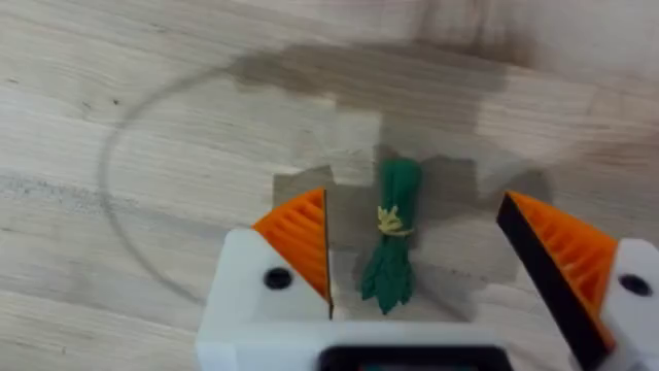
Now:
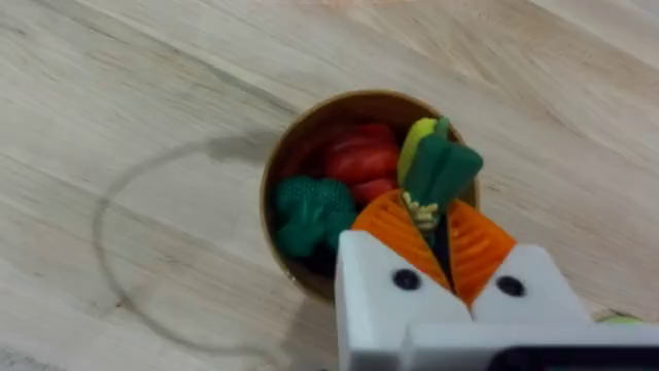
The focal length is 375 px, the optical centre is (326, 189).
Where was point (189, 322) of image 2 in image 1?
[205, 108]
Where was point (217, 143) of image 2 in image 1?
out of view
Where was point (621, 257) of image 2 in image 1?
out of view
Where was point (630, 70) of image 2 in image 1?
out of view
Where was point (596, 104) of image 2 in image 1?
out of view
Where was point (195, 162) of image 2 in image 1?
out of view
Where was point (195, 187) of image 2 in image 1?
out of view
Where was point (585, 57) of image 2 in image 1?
out of view
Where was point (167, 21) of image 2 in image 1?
out of view
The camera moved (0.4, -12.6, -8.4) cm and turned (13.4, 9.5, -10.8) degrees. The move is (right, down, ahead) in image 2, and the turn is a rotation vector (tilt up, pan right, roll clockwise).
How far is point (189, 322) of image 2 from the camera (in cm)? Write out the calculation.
In image 1: (205, 108)
Lens distortion: small
Corrected for the turn = (205, 108) rotated by (-13.4, -9.5, 10.8) degrees = (147, 166)
Parallax in y = 166 - 322 = -156 px
Pixels from centre = 166 - 189 = -23 px
Depth = (focal length * move down - pixels from centre * move ahead) / parallax = (375 * (-12.6) - (-23) * (-8.4)) / (-156) = (-4725 - 193.2) / (-156) = -4918.2 / (-156) = 31.5 cm
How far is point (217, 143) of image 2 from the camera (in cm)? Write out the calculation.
In image 1: out of view, so can't triangulate
Estimated depth: about 32.0 cm
